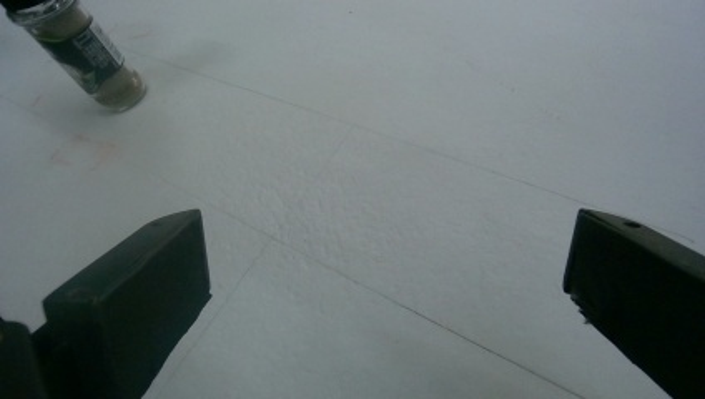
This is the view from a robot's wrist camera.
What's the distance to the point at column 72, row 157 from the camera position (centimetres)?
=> 25.8 cm
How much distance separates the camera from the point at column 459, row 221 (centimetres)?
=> 19.3 cm
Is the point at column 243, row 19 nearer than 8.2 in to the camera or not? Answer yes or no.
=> No
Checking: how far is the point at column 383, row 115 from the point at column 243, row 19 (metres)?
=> 0.184 m
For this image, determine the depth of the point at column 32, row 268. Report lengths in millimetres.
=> 212 mm
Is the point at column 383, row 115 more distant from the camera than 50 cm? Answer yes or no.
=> No
